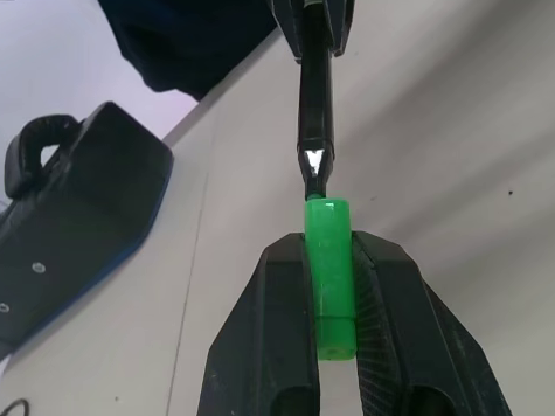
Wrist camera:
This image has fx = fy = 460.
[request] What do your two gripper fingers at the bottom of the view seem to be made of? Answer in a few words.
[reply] Black plastic or rubber
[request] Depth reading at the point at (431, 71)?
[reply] 27.8 cm
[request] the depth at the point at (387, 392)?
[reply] 6.4 cm
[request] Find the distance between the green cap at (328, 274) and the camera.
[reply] 9.0 cm
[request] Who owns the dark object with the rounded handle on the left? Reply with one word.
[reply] Unknown
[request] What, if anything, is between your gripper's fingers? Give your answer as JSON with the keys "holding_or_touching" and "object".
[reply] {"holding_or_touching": true, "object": "green cylindrical cap"}
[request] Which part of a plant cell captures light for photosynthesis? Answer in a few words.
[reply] The chloroplast
